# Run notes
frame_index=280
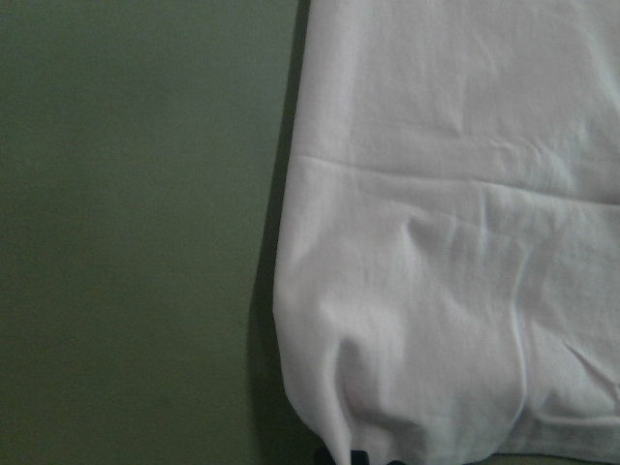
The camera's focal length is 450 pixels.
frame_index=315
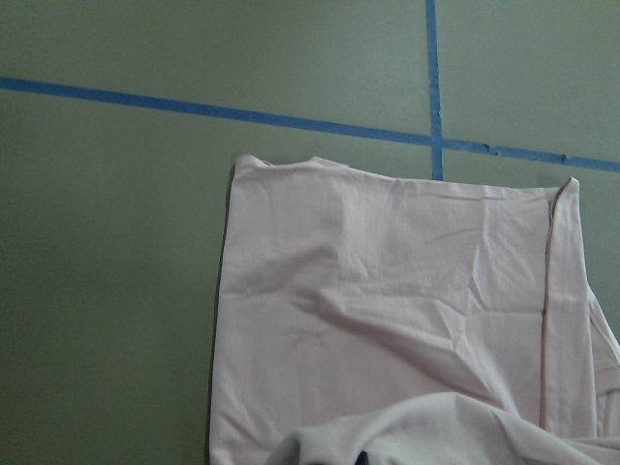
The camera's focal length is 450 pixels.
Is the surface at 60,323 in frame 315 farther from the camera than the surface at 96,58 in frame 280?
Yes
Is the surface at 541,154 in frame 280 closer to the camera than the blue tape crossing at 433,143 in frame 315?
Yes
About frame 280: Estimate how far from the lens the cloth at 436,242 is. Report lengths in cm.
17.6
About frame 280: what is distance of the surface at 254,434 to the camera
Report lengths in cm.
15.8
